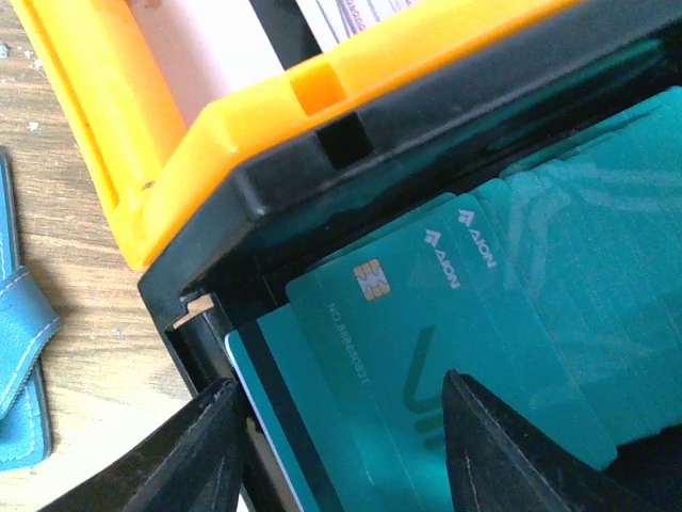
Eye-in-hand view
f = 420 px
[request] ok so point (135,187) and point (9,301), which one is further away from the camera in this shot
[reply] point (9,301)
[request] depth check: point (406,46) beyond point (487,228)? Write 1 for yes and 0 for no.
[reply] 0
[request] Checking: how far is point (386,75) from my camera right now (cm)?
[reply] 6.4 centimetres
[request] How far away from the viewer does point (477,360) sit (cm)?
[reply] 11.8 centimetres
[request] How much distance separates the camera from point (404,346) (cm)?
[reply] 11.8 centimetres
